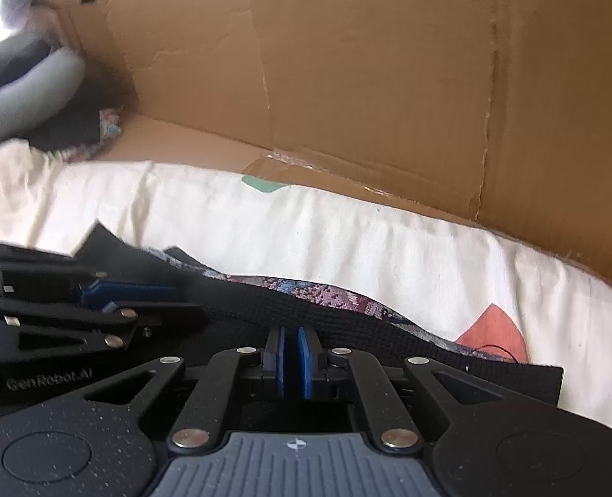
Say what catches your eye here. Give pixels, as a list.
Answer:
- grey neck pillow (11, 86)

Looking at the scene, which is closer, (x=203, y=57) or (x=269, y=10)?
(x=269, y=10)

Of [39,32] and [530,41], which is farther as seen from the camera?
[39,32]

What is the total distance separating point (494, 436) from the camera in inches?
2.09

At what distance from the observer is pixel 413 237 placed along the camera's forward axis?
0.237 metres

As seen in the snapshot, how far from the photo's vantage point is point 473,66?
0.565 ft

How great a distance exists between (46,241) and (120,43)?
31.9 centimetres

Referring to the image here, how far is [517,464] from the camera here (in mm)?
44

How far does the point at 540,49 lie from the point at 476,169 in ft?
0.342

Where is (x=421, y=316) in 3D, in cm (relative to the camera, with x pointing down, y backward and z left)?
(3.9, -19.6, -6.7)

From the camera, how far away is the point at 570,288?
7.16 inches

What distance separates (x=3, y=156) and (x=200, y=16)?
1.094 feet

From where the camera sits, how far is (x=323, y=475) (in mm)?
48

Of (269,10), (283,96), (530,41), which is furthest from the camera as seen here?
(283,96)

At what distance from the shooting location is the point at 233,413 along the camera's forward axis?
0.227 feet

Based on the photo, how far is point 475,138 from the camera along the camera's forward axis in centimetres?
20.8

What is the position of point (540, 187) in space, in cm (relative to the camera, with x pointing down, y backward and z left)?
(-4.1, -19.6, -15.6)

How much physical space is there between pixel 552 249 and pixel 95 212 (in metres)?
0.406
